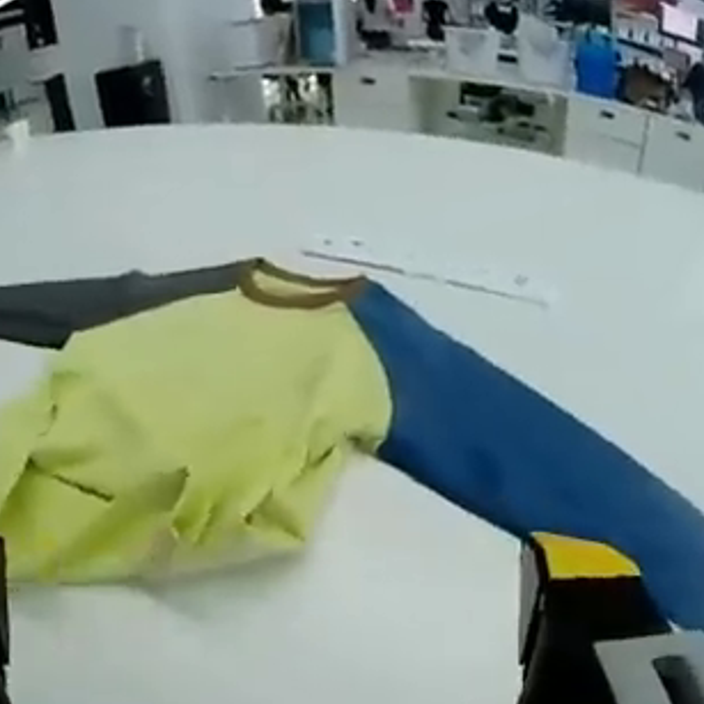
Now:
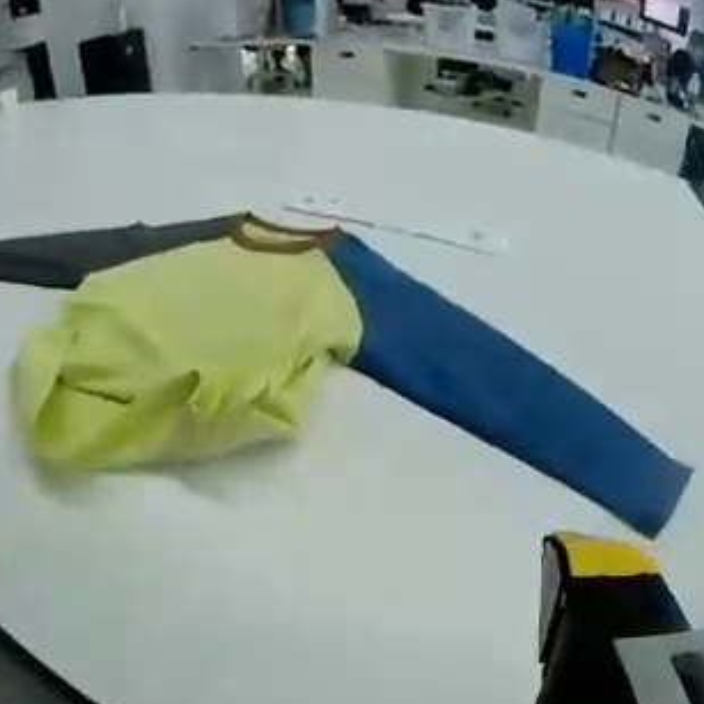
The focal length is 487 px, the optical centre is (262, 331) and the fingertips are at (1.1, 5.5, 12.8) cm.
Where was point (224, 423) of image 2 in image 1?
[214, 540]
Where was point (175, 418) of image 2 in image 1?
[158, 528]
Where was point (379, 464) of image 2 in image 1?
[409, 586]
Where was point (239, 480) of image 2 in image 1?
[238, 600]
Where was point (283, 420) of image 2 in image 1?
[288, 535]
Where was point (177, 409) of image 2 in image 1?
[161, 517]
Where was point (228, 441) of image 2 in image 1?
[221, 559]
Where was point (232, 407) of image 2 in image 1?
[224, 521]
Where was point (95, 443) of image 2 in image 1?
[68, 548]
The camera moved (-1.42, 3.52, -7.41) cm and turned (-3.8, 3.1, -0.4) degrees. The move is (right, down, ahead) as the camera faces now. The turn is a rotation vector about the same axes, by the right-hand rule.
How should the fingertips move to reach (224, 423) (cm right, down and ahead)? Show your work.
Same point in image 1: (214, 540)
Lens distortion: too large to triangulate
Depth ~ 33.0 cm
Right of the camera = (x - centre x) * depth / focal length = (224 - 262) * 33.0 / 487 = -2.6 cm
Down from the camera = (y - centre y) * depth / focal length = (423 - 331) * 33.0 / 487 = 6.2 cm
From the fingertips = (right, down, depth) - fingertips = (-2.6, 6.2, 33.0) - (1.1, 5.5, 12.8) = (-3.7, 0.7, 20.2) cm
Would the fingertips close on that exact spot? no
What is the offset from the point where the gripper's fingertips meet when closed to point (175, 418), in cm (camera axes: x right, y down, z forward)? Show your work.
Same point in image 1: (158, 528)
Lens distortion: too large to triangulate
Depth ~ 35.2 cm
Right of the camera ~ -6.4 cm
Down from the camera ~ 6.4 cm
From the fingertips = (right, down, depth) - fingertips = (-6.4, 6.4, 35.2) - (1.1, 5.5, 12.8) = (-7.5, 0.9, 22.4) cm
Would the fingertips close on that exact spot? no
